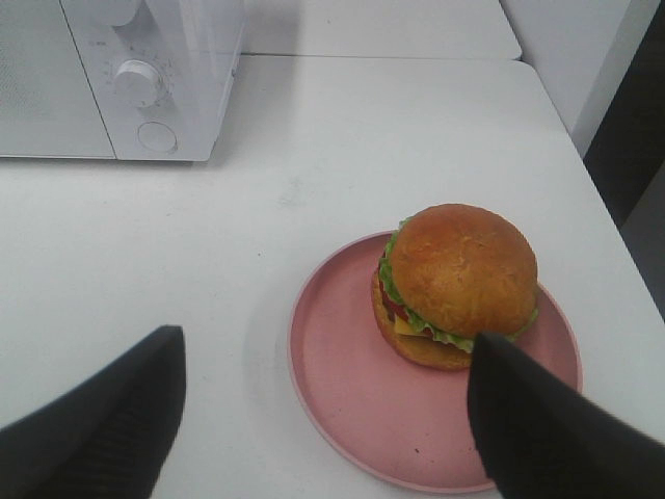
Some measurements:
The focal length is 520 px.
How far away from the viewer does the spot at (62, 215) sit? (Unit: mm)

483 mm.

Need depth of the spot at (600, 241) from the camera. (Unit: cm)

46.2 cm.

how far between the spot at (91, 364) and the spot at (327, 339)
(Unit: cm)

17.0 cm.

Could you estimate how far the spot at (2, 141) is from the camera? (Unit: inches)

19.6 in.

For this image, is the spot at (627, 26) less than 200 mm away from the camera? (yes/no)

No.

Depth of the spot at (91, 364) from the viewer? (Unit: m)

0.376 m.

